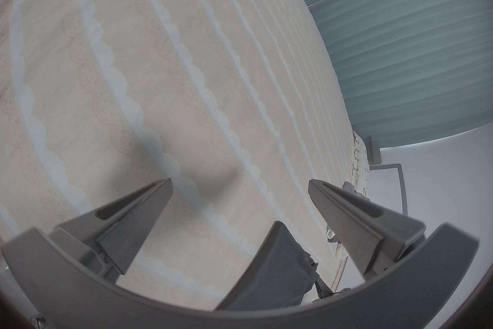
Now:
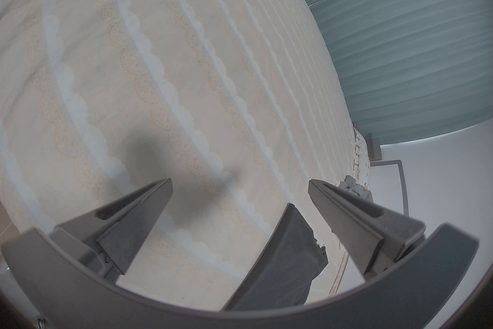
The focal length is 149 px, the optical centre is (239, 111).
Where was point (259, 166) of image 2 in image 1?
[244, 187]
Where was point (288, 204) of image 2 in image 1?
[276, 223]
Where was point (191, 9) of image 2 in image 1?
[166, 11]
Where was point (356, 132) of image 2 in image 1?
[356, 136]
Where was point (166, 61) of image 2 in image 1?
[130, 75]
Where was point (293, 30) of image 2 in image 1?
[290, 31]
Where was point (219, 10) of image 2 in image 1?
[201, 10]
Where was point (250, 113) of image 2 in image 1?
[233, 129]
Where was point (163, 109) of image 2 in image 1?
[125, 132]
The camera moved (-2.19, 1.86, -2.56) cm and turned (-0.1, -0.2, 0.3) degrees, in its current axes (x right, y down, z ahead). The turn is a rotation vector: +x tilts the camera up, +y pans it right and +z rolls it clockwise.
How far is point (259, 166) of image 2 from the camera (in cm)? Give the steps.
Match in image 1: (244, 187)
Lens distortion: too large to triangulate
Depth by eye ≈ 20.1 cm
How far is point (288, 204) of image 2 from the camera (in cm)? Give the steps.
Match in image 1: (276, 223)
Lens distortion: too large to triangulate
Depth by eye ≈ 23.0 cm
